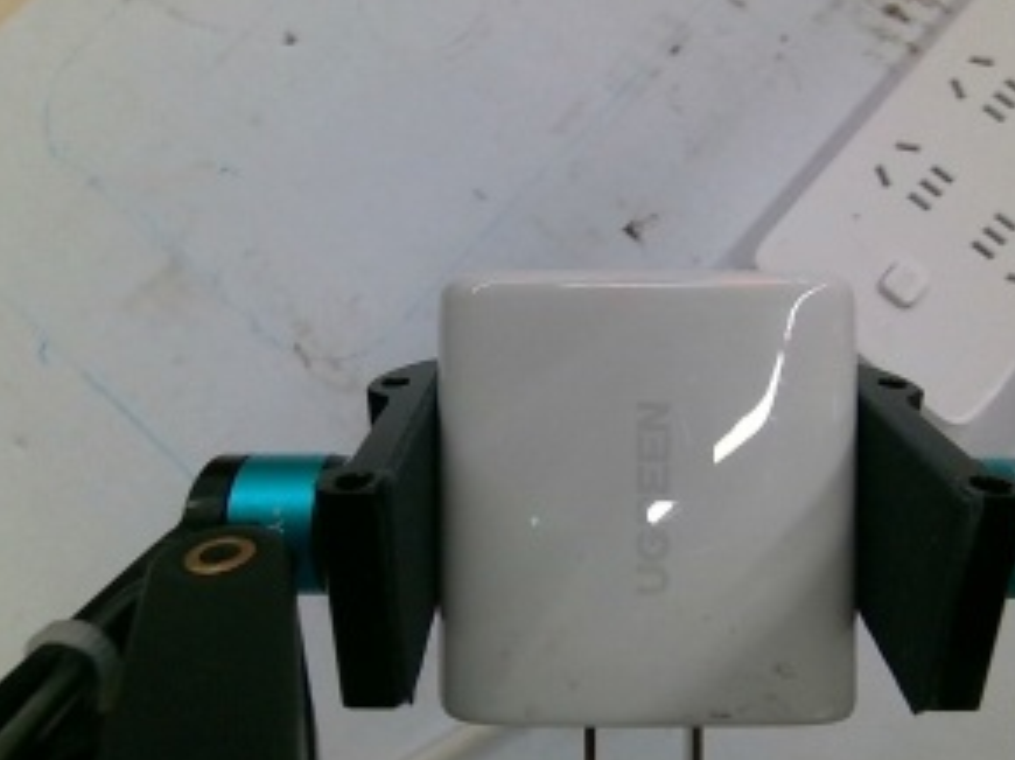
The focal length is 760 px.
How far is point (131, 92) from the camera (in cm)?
29.3
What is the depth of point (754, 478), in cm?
9.0
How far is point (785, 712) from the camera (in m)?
0.09
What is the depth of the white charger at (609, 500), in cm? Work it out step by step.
True size ≈ 4.9 cm
Edges: (446, 500), (852, 500)
Size in the image = 852 − 446 = 406 px
Depth = focal length × true size / size in the image = 760 × 4.9 / 406 = 9.2 cm
